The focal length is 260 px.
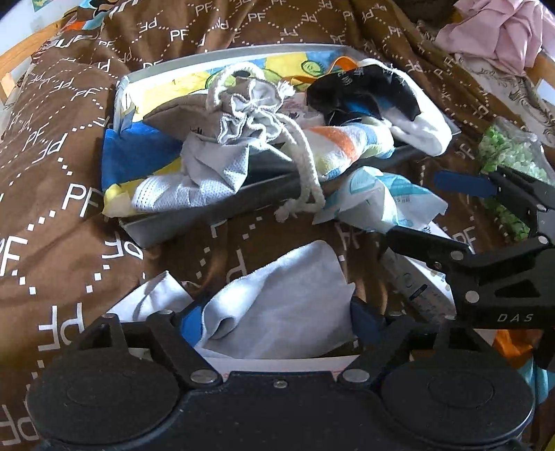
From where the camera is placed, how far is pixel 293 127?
0.15m

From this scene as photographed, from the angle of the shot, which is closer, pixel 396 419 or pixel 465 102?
pixel 396 419

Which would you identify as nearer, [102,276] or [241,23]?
[102,276]

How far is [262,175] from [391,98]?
0.14m

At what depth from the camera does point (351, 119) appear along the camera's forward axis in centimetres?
17.6

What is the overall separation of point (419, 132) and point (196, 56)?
0.956ft

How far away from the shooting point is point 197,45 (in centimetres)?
29.7

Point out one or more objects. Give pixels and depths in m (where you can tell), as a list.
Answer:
- black cloth [360,94]: 0.188 m
- brown blanket [62,146]

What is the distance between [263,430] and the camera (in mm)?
43

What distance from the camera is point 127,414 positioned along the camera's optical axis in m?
0.04

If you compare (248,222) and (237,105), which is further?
(248,222)

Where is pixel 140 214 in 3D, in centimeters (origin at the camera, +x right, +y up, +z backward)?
(-8.8, 1.6, -14.5)

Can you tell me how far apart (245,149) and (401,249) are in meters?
0.10

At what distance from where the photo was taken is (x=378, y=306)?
0.527ft

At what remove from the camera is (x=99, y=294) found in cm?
12.2

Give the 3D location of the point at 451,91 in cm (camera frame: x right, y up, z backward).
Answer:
(28.3, 24.7, -30.8)

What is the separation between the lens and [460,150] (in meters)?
0.25
